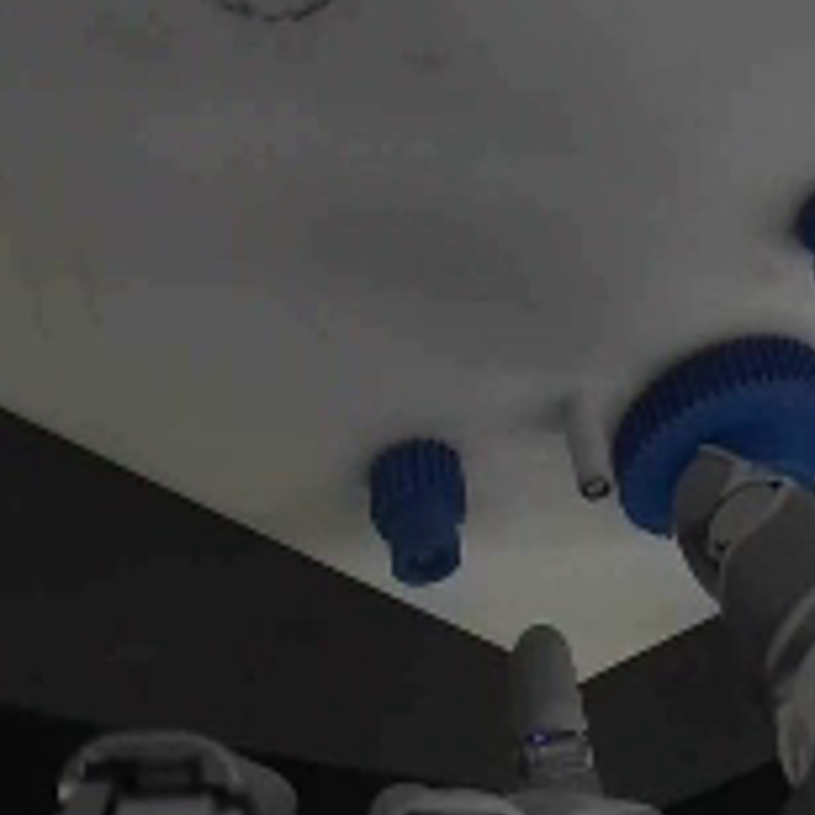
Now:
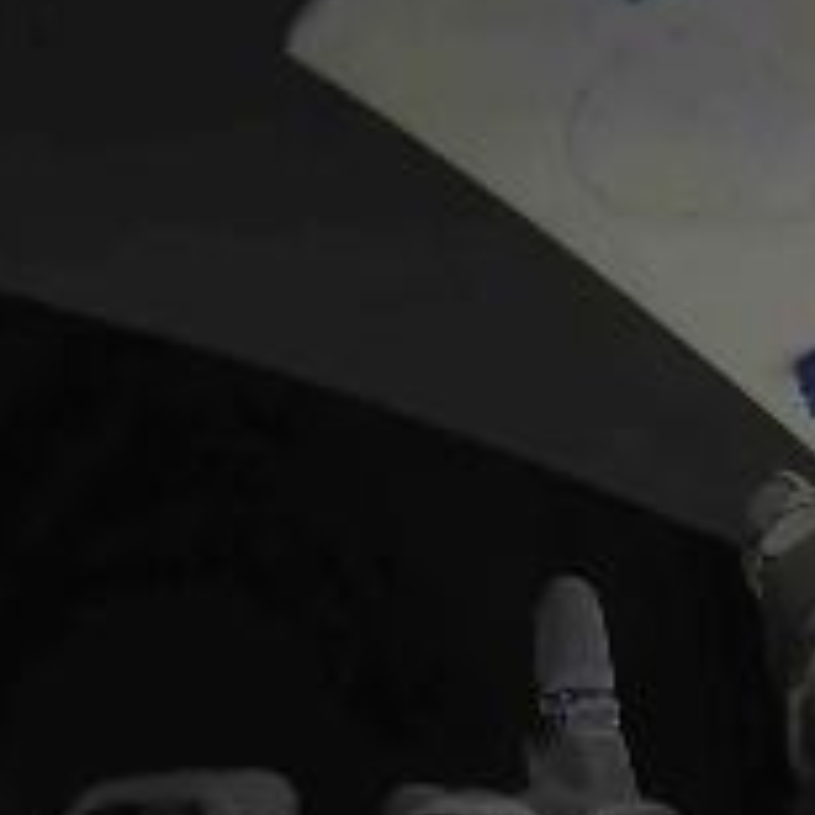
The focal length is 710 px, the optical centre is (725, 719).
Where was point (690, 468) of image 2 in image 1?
[305, 691]
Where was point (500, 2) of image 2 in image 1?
out of view
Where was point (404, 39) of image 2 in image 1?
out of view
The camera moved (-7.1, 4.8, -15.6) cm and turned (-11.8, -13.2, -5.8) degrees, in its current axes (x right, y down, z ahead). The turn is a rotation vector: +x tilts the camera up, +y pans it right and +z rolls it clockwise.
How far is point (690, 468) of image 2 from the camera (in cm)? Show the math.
In image 1: (305, 691)
Lens distortion: too large to triangulate
Depth ~ 40.4 cm
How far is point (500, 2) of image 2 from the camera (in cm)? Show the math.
In image 1: out of view, so can't triangulate
Depth ~ 12.3 cm
